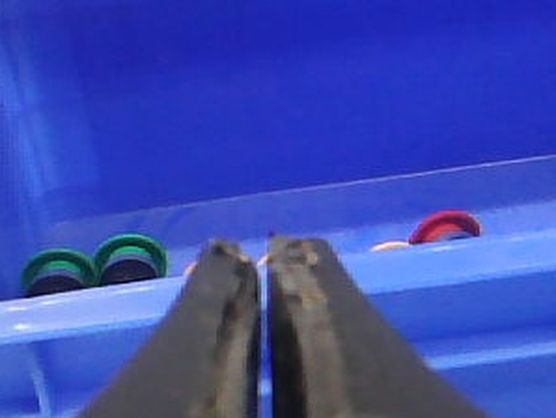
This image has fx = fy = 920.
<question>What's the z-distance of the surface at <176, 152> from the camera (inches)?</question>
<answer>around 20.9 inches</answer>
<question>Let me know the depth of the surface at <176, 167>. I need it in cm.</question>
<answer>around 53.6 centimeters</answer>
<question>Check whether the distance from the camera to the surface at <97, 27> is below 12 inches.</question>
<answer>no</answer>
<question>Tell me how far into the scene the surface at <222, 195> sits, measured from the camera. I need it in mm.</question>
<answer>around 550 millimeters</answer>
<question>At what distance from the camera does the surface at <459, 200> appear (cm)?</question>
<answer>around 53.3 centimeters</answer>
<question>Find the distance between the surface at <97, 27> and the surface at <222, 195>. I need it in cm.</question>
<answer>around 12.7 centimeters</answer>
